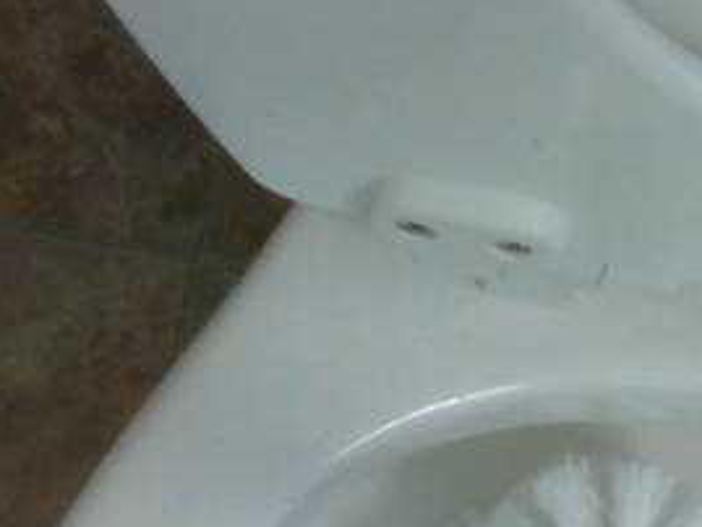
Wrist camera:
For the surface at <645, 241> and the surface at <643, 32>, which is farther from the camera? surface at <645, 241>
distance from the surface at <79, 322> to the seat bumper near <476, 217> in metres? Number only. 0.437
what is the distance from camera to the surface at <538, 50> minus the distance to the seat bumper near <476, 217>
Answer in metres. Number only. -0.058
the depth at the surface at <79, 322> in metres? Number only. 0.695
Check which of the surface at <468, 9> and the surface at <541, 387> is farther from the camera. surface at <541, 387>
